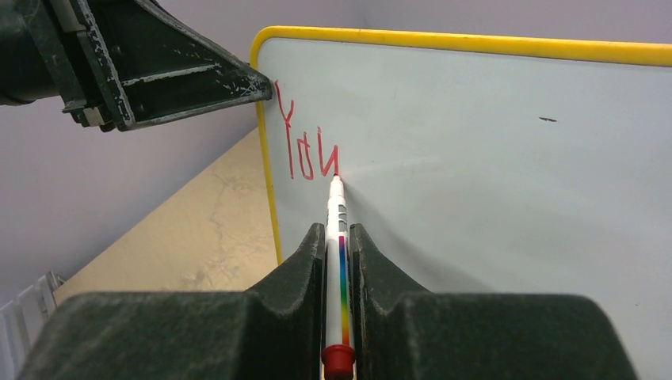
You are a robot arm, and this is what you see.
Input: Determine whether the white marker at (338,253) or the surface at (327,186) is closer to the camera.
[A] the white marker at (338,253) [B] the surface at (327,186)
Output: A
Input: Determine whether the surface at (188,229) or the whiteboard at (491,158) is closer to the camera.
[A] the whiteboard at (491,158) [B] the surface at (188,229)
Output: A
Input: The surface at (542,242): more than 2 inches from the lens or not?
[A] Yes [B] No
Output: A
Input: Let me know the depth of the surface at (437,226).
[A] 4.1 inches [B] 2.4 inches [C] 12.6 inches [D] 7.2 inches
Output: D
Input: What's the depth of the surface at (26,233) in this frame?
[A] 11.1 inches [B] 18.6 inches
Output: B
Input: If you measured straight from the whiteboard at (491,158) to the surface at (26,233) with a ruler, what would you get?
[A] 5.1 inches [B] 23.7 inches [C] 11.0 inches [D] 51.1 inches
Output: B
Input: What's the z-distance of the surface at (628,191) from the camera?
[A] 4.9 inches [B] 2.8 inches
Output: A
